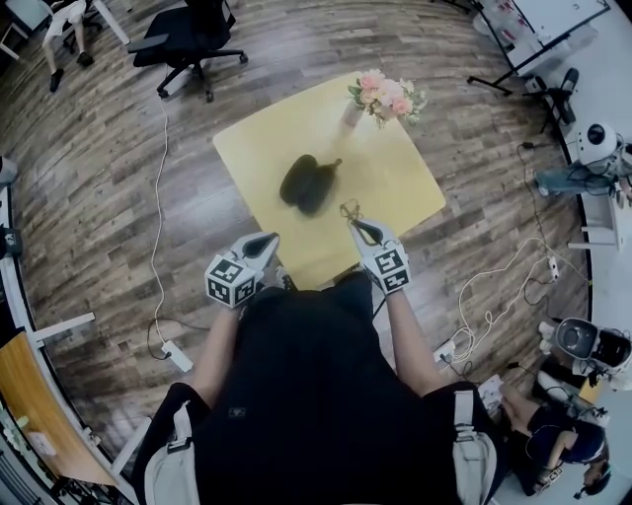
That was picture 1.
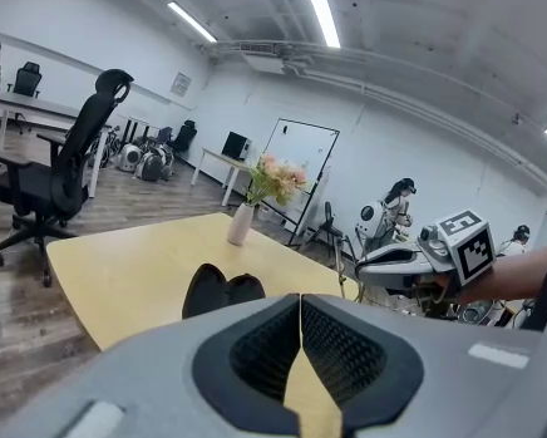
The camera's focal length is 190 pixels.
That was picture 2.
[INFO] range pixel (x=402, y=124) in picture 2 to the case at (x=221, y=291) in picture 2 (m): 3.76
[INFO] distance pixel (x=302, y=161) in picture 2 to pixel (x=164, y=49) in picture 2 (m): 4.53
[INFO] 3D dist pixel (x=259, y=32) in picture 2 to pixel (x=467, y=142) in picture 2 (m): 4.73
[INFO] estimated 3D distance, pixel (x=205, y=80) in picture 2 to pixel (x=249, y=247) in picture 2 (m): 6.11
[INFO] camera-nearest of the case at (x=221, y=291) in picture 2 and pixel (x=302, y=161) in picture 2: case at (x=221, y=291) in picture 2
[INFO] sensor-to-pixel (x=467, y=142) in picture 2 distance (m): 2.13
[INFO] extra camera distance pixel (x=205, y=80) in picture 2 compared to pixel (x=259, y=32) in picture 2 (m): 1.69
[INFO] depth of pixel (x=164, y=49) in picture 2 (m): 3.27
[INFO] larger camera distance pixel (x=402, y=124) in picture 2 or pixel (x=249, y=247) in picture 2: pixel (x=402, y=124) in picture 2
